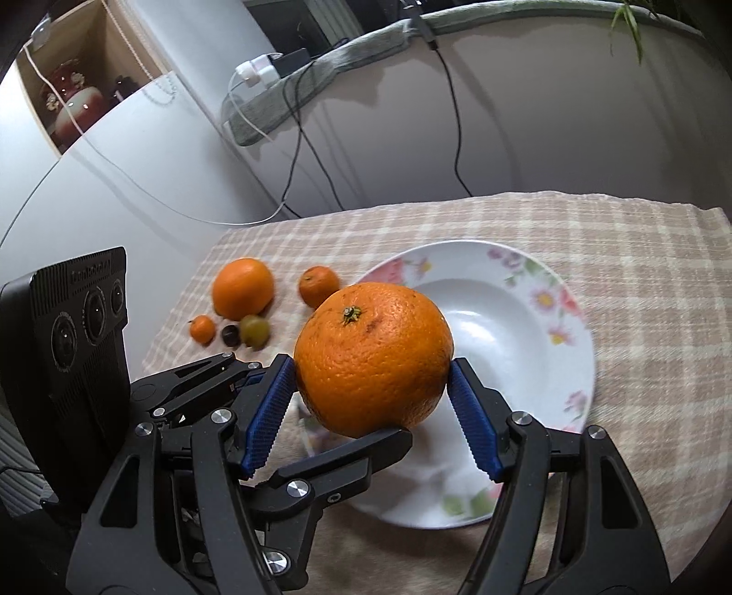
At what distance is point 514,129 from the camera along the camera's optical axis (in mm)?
302

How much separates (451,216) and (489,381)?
0.17 m

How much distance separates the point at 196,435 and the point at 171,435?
0.049ft

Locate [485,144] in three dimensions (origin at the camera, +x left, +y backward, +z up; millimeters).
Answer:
(-169, -342, 207)

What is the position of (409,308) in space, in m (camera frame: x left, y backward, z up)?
(-0.016, -0.110, -0.008)

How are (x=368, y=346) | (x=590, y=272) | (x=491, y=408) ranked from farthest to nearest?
(x=590, y=272)
(x=368, y=346)
(x=491, y=408)

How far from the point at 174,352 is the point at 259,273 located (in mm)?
219

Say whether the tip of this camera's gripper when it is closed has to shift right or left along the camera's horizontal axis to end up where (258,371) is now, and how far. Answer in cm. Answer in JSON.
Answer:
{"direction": "left", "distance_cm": 6.0}

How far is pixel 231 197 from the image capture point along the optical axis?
1.813ft

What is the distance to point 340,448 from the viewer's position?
86 millimetres

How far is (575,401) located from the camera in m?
0.10

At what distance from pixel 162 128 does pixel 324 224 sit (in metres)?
0.43

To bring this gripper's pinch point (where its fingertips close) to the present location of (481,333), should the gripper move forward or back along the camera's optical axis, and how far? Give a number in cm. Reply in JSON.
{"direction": "forward", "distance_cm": 3.9}

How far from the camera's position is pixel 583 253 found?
0.17 metres

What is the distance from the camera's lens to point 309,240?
0.35 meters

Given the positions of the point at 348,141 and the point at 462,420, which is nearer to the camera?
the point at 462,420

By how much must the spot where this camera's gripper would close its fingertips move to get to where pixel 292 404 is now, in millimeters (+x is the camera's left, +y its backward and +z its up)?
(62, -75, -55)

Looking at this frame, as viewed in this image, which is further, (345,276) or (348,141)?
(348,141)

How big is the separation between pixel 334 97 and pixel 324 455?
1.499ft

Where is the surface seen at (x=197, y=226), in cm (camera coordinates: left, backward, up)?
(35.2, -49.2, 12.8)

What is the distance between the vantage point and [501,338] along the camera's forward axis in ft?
0.52

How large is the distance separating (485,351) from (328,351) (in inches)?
4.16

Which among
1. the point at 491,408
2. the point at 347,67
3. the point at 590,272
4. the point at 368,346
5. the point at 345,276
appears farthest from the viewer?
the point at 347,67

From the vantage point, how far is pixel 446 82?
286 millimetres

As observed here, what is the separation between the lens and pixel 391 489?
0.12 metres

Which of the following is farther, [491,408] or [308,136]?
[308,136]

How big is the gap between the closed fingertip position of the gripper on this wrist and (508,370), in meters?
0.08
